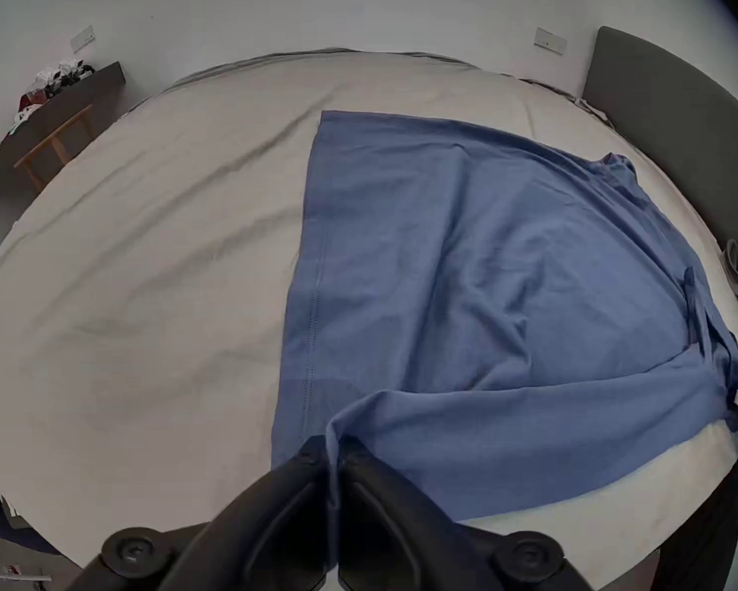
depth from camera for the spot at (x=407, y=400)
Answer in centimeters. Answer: Looks like 12.9 cm.
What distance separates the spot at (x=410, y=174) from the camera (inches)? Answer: It's about 10.9 in away.
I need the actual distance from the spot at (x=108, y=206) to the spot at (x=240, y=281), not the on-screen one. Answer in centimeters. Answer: roughly 28.1 cm
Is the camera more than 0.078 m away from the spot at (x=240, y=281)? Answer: Yes
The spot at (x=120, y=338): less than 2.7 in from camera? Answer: No
